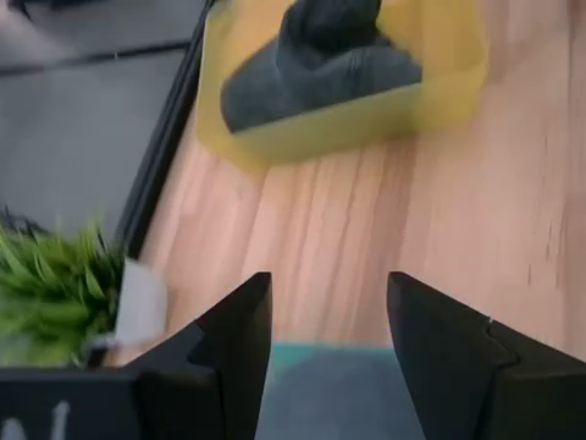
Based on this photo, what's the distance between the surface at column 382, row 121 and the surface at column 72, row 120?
225.5 centimeters

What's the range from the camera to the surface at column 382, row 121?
34.0 centimeters

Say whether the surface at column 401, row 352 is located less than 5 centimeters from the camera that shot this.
no

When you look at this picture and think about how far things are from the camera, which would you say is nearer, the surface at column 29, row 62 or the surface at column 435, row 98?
the surface at column 435, row 98

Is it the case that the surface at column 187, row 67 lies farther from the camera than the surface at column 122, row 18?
no

